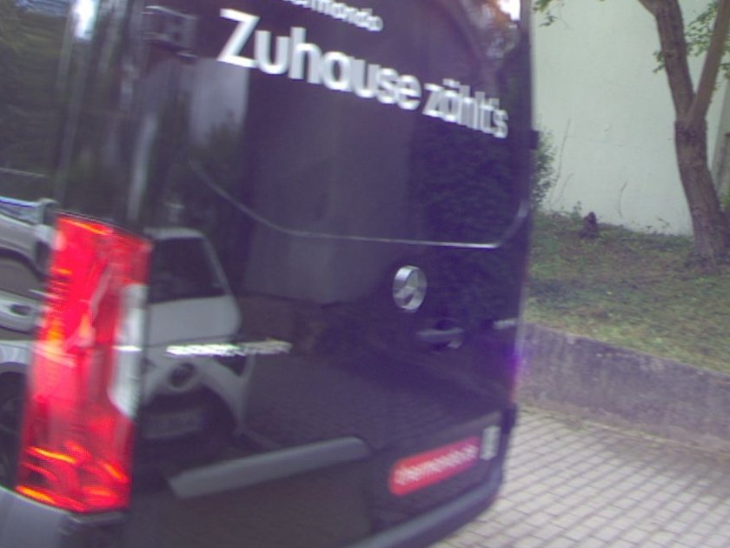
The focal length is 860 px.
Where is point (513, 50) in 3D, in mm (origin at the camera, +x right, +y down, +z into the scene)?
(514, -742, 2896)

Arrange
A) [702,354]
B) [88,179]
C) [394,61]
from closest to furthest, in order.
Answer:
[88,179] < [394,61] < [702,354]

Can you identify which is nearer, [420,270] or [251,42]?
[251,42]

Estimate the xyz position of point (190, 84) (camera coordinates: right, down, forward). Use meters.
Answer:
(-0.37, -0.39, 1.89)

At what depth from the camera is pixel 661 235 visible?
10.2 metres

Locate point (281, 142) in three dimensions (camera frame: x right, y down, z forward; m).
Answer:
(-0.19, -0.29, 1.98)

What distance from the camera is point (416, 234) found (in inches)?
94.5

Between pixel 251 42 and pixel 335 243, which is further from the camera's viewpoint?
pixel 335 243

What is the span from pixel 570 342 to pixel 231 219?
16.0 ft

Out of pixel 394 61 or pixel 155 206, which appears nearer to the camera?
pixel 155 206

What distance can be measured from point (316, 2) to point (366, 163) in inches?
16.0

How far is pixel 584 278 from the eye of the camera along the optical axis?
7.85 metres

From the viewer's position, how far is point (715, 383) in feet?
18.7

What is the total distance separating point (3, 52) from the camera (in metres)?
2.26

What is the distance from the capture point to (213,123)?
1.88 meters

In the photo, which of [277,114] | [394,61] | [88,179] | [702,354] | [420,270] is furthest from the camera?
[702,354]

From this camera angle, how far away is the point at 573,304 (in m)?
7.04

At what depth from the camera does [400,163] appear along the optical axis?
2410 millimetres

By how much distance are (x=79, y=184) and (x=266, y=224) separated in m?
0.40

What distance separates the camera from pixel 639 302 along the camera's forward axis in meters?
7.10

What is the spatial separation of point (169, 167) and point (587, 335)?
5.17 m

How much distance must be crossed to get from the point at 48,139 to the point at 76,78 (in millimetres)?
153

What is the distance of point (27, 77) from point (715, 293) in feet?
21.9
